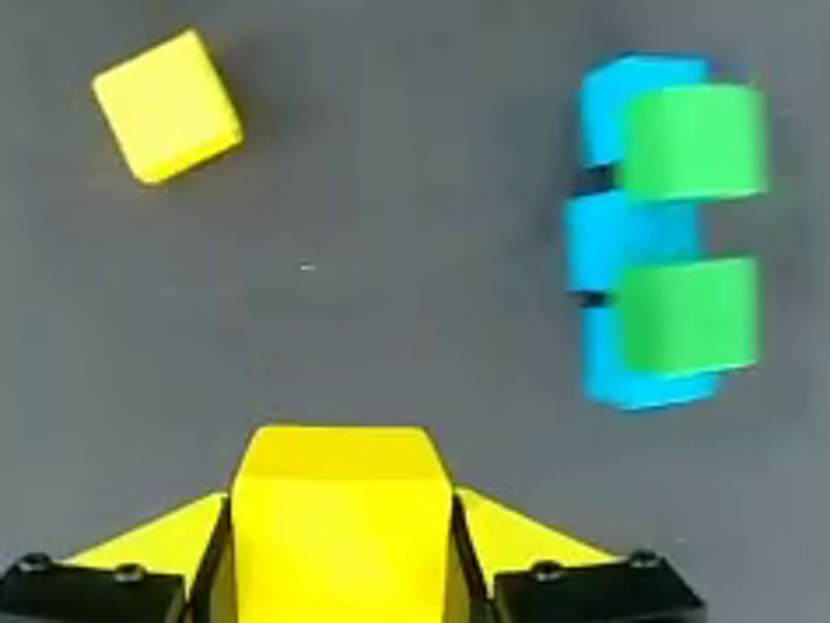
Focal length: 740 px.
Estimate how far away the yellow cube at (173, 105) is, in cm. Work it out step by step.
Actual span ≈ 3.2 cm
Opposite edges: (114, 136), (221, 82)
Apparent span = √((221 - 114)² + (136 - 82)²) = 120 px
Distance = focal length · actual span / apparent span = 740 · 3.2 / 120 = 19.7 cm
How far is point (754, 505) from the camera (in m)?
0.241
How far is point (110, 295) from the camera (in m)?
0.214
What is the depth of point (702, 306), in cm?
17.8
